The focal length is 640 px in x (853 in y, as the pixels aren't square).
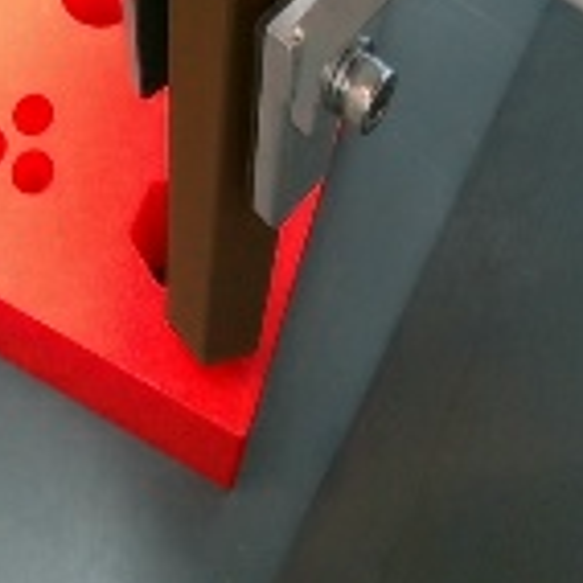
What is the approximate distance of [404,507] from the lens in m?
0.219

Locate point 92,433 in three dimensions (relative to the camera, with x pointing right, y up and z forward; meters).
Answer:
(-0.077, -0.041, 0.241)

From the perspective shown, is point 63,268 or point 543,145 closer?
point 63,268

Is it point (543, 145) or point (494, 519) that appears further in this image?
point (543, 145)

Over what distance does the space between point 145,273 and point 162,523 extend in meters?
0.072

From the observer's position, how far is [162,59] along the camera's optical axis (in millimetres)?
156

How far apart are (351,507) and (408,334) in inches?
2.50

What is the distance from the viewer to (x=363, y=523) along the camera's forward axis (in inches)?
8.84

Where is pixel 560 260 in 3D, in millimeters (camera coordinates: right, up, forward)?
(95, 9, 246)

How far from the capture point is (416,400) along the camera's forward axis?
0.245 meters

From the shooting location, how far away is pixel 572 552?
0.595 feet

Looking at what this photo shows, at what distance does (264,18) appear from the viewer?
0.406ft

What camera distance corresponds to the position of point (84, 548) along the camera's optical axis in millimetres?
227

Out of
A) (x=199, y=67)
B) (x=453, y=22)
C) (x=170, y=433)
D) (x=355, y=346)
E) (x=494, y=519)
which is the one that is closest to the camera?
(x=199, y=67)

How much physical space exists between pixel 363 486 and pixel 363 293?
0.072m

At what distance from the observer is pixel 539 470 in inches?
7.90

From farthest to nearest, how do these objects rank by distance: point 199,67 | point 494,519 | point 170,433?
1. point 170,433
2. point 494,519
3. point 199,67

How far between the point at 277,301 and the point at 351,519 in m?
0.062

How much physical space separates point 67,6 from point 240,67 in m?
0.167

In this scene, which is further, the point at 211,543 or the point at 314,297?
the point at 314,297

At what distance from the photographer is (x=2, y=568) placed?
0.219 meters

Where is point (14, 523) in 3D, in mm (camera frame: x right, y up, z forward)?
(-101, -64, 225)

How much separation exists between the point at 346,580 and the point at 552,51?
0.226m
